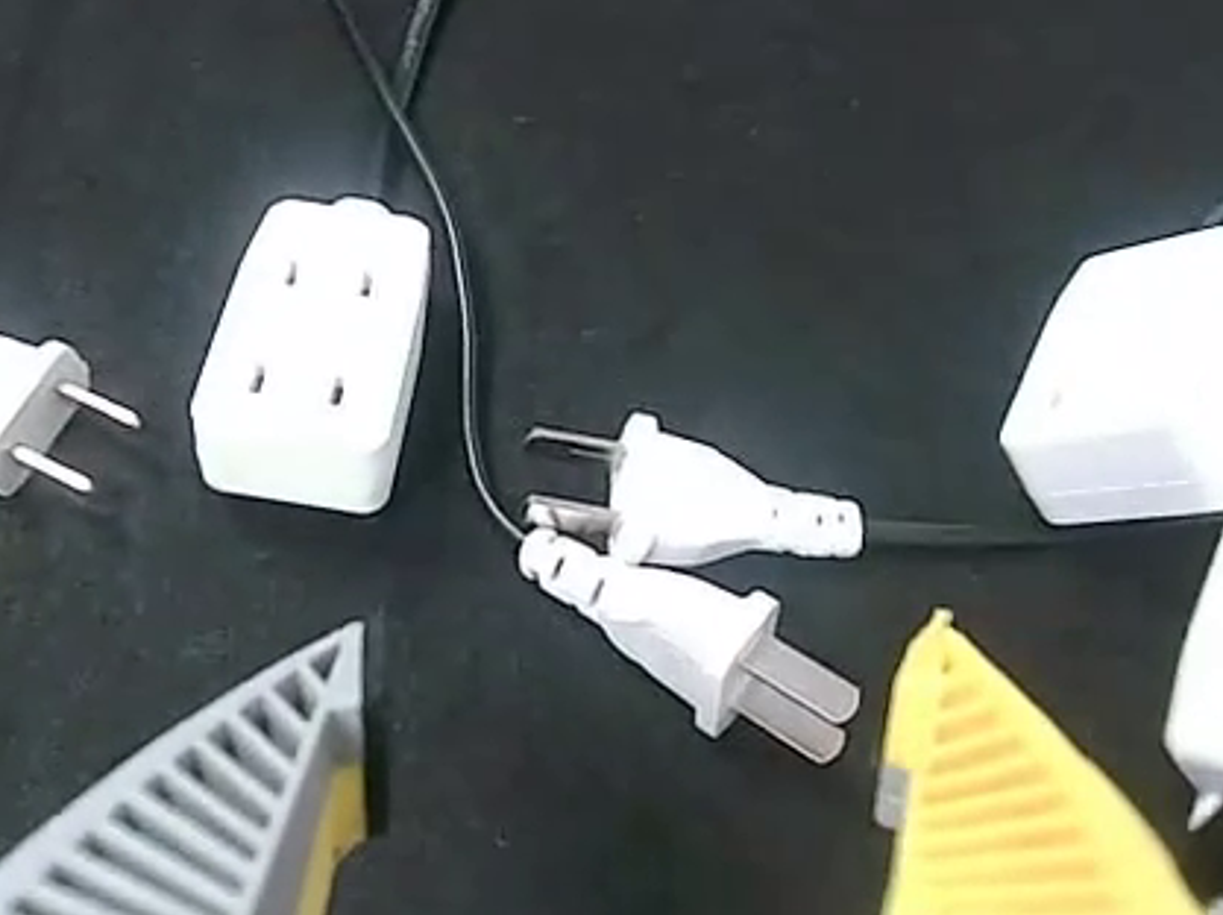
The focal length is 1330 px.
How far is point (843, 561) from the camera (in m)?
0.209
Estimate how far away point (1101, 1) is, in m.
0.265
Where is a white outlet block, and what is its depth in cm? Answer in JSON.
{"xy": [312, 368], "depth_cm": 19.7}
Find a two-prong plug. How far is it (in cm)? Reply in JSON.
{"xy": [690, 505], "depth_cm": 20.0}
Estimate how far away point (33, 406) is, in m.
0.205
